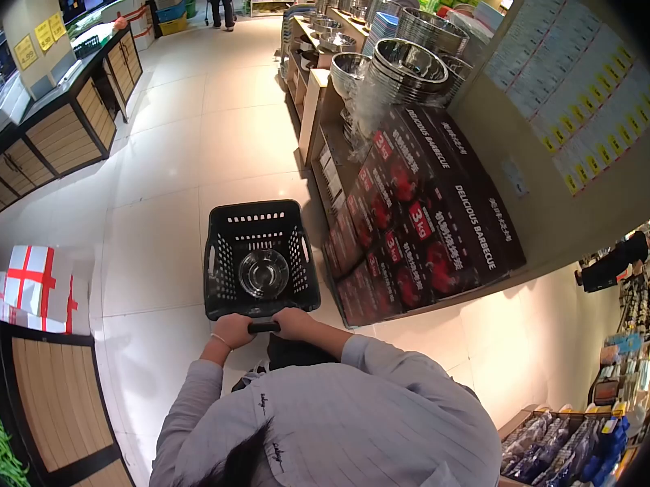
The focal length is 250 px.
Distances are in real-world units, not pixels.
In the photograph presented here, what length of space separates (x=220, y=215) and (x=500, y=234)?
100.6cm

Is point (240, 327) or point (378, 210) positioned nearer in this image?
point (240, 327)

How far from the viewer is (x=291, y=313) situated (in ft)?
1.795

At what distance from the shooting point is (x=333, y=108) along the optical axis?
3.812 feet

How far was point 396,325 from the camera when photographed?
4.947 ft

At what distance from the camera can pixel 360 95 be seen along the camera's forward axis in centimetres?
71.7

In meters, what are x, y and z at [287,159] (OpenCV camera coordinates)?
(-0.270, -0.613, 1.745)

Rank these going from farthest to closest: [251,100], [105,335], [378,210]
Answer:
[251,100] > [105,335] > [378,210]

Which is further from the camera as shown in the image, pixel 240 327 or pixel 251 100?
pixel 251 100

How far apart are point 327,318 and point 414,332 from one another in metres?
0.605

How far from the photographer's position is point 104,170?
143.7 centimetres

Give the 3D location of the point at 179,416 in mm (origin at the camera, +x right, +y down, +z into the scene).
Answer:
(-235, 286, 289)

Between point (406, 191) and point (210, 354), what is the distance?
0.603m

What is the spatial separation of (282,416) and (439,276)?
1.516ft

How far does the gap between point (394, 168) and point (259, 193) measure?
3.800ft

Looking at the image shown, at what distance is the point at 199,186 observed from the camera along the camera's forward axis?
1.533m

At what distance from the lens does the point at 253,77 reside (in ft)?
6.256

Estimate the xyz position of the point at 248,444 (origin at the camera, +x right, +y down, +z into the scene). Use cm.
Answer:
(-7.8, 21.4, 19.3)

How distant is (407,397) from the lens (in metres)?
0.222

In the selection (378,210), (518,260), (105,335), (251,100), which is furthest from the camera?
(251,100)

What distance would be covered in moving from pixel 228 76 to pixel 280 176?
4.163 feet

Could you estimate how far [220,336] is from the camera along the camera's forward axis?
0.484m
